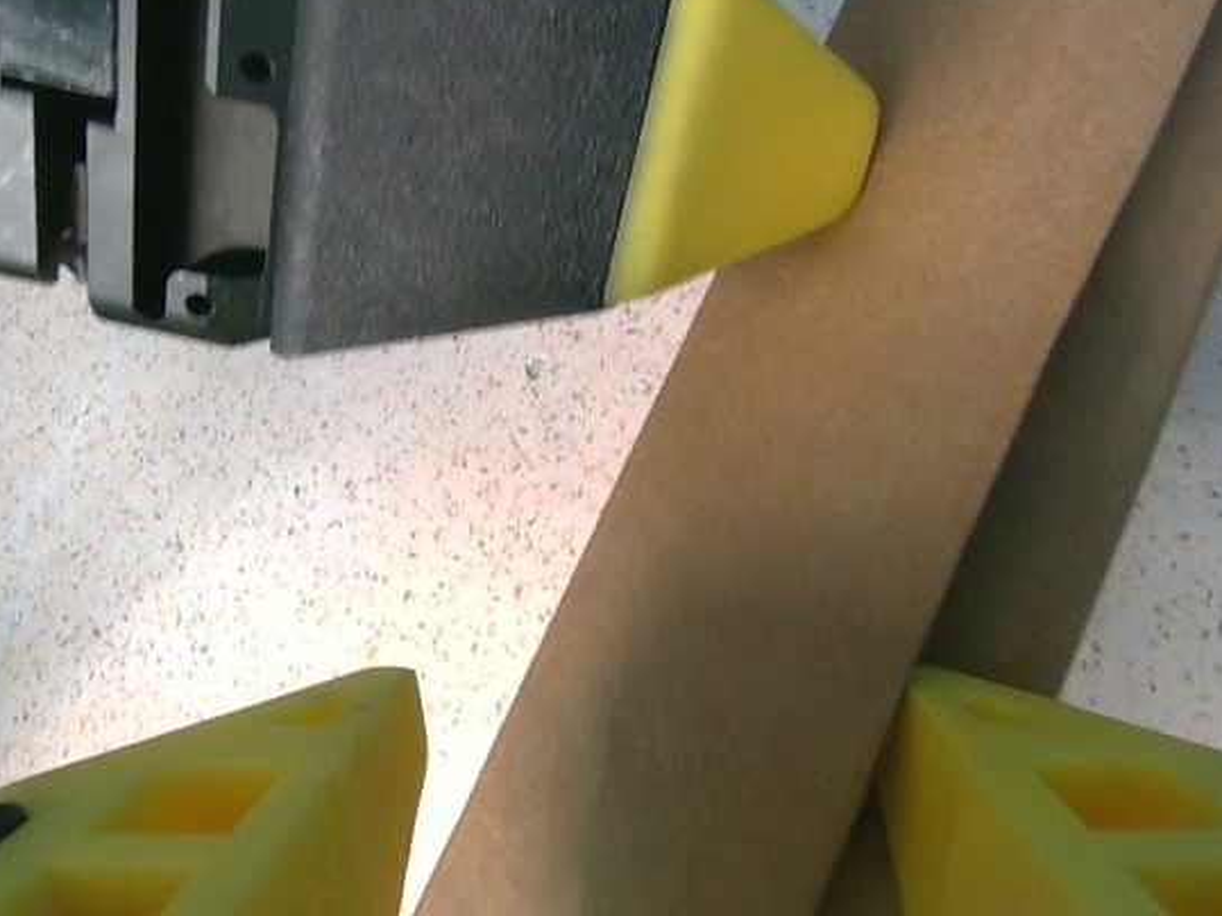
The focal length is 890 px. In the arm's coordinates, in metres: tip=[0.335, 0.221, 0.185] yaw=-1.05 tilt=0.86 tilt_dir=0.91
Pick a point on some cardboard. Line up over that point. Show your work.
Cardboard: at (685, 751)
Where the gripper would land: (673, 708)
Error right in the picture ≈ 0.001 m
Error up in the picture ≈ -0.004 m
Picture right, in the arm's axes = (cos(yaw), sin(yaw)) = (cos(-1.05), sin(-1.05)) = (0.498, -0.867)
Picture up, in the arm's axes = (-sin(yaw), cos(yaw)) = (0.867, 0.498)
Move = error right · picture right + error up · picture up = 0.001 · (0.498, -0.867) + (-0.004) · (0.867, 0.498) = (-0.003, -0.003) m
Target = tip + move = (0.335, 0.221) + (-0.003, -0.003) = (0.332, 0.218) m
Distance to move = √((-0.003)² + (-0.003)²) = 0.004 m
Lined up before the move (within 0.02 m)? 0.004 < 0.02, so yes
